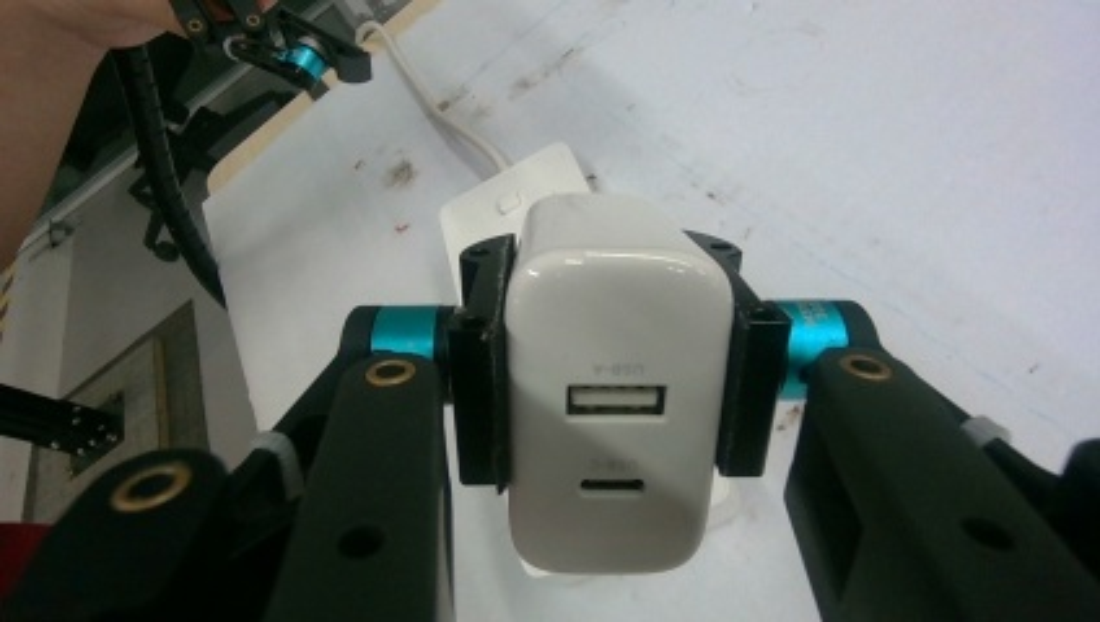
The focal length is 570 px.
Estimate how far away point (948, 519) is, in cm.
5.3
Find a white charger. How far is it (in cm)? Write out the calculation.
Pixel: (621, 296)
Edges: (512, 383), (722, 383)
Span in pixels = 722 − 512 = 210 px
Actual span ≈ 3.3 cm
Distance from the camera = focal length × actual span / span in pixels = 570 × 3.3 / 210 = 9.0 cm
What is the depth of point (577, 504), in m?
0.09
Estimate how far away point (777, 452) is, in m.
0.23
